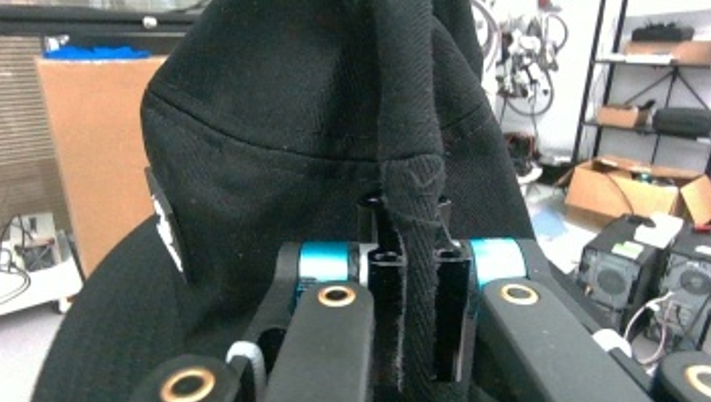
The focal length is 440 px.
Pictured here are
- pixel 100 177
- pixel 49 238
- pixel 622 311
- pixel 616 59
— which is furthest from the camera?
pixel 616 59

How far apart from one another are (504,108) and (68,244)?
287.1 centimetres

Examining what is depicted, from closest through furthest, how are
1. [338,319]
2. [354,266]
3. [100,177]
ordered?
[338,319], [354,266], [100,177]

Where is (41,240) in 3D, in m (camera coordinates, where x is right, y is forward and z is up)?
(-1.333, 1.856, -0.169)

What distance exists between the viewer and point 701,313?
1.377 metres

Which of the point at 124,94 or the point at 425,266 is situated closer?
the point at 425,266

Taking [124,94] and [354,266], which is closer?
[354,266]

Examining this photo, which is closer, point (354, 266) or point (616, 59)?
point (354, 266)

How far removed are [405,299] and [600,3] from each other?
302.8 cm

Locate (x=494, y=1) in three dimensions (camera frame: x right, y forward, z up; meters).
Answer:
(0.829, 2.641, 1.192)

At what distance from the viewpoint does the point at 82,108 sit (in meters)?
1.459

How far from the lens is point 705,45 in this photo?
2324 mm

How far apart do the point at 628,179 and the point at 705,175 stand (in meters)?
0.503

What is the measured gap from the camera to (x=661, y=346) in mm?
1429

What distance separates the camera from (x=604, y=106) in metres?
2.802

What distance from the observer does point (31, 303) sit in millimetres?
1625

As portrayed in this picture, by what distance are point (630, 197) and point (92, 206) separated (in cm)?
243.6

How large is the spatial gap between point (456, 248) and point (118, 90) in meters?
1.675

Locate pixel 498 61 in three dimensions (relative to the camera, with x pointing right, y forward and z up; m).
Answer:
(0.906, 2.805, 0.880)

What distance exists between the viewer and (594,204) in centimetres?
239.3

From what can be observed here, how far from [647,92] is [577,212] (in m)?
0.969

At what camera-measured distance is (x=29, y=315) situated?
1677 millimetres

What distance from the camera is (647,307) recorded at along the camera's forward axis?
1.375 meters
